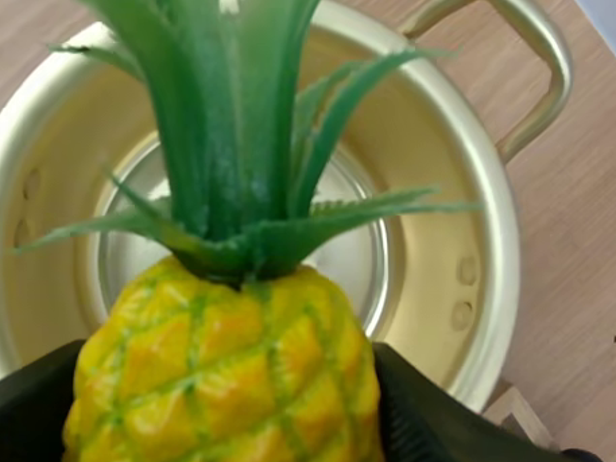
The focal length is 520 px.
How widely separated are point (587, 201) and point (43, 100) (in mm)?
232

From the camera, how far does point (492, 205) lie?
161mm

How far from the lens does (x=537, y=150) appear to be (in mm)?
246

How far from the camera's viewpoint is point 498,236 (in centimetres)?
16.1

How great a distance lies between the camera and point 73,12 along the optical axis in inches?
8.45

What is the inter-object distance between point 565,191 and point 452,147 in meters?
0.112

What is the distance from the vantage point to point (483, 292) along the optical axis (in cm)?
16.1

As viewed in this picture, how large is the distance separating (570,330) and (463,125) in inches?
5.29

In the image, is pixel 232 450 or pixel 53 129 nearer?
pixel 232 450

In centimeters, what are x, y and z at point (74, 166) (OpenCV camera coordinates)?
(-7.9, -2.2, 17.3)

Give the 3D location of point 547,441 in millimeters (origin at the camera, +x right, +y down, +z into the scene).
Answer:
(96, 84, 213)

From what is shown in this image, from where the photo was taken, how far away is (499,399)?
0.209m

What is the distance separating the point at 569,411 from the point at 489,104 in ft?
0.475

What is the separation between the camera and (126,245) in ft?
0.679

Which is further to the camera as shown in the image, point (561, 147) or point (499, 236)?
point (561, 147)

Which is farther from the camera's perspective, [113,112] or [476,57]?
[476,57]

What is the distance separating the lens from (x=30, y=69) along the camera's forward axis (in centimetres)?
21.1
